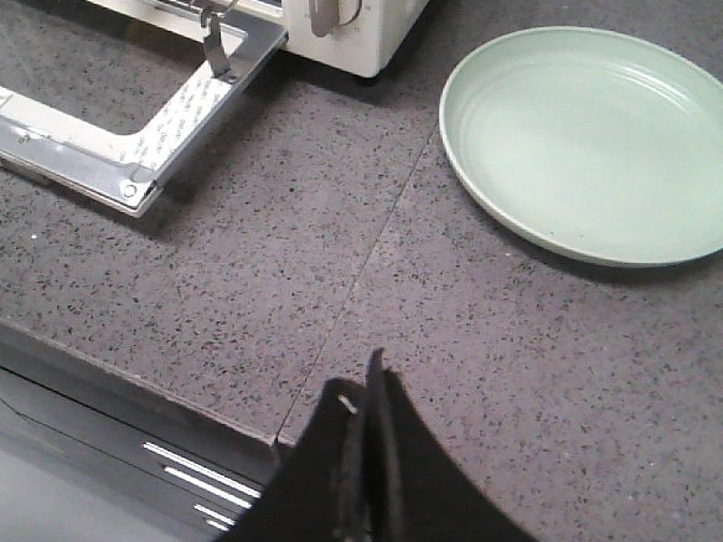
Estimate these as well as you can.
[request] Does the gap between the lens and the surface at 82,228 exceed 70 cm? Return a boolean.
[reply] false
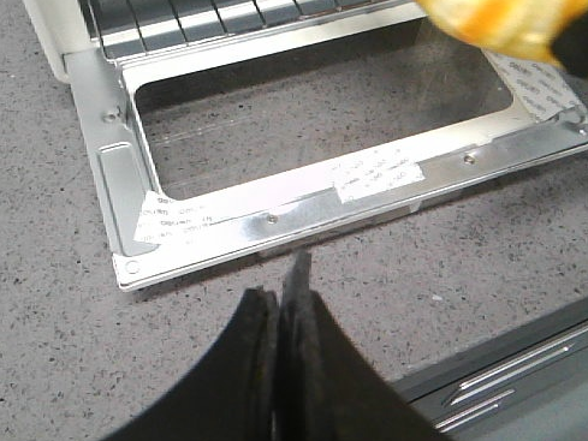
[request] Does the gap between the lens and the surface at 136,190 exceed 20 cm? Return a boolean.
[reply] true
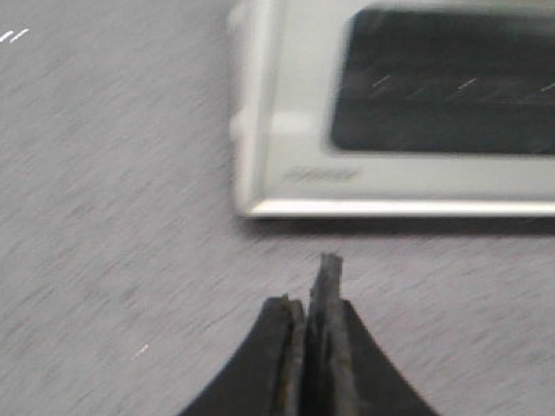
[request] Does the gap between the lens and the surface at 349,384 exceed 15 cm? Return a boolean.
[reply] false
